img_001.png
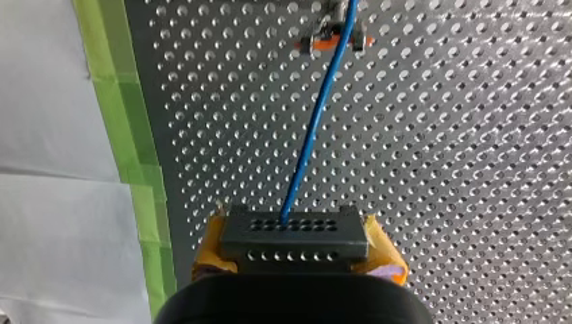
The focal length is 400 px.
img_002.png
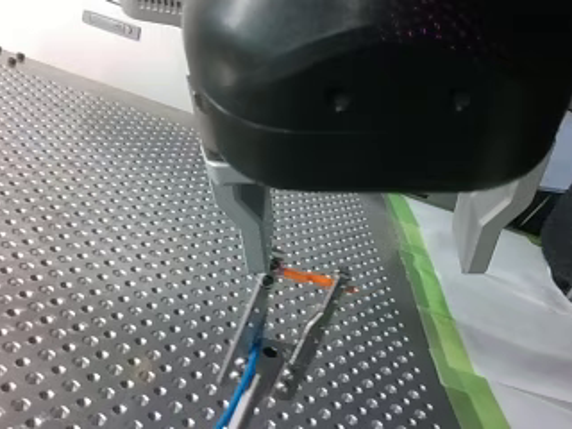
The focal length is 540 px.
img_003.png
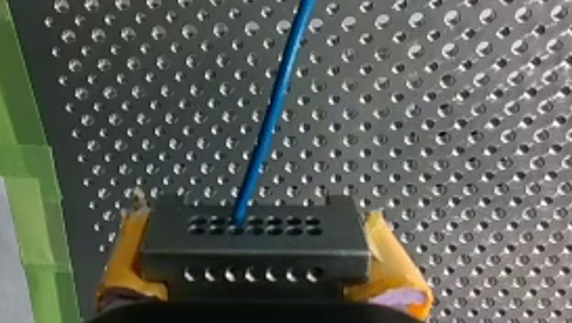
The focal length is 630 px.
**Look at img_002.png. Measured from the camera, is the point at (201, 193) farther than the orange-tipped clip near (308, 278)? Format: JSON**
{"estimate": true}

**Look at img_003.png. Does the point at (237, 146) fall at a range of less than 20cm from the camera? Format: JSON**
{"estimate": false}

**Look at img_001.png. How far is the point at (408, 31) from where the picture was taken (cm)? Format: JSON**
{"estimate_cm": 35.4}

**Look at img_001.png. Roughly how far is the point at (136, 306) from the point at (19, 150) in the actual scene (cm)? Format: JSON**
{"estimate_cm": 25.0}

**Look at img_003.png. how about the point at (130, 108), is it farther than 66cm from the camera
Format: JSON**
{"estimate": false}

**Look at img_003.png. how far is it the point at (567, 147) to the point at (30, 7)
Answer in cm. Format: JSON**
{"estimate_cm": 35.5}

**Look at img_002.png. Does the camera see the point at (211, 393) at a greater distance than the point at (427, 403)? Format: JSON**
{"estimate": false}

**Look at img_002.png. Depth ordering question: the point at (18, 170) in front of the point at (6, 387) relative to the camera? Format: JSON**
{"estimate": false}

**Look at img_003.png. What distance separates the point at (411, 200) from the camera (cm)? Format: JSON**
{"estimate_cm": 44.6}

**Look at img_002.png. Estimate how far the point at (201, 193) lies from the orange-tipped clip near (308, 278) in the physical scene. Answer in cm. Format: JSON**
{"estimate_cm": 41.7}

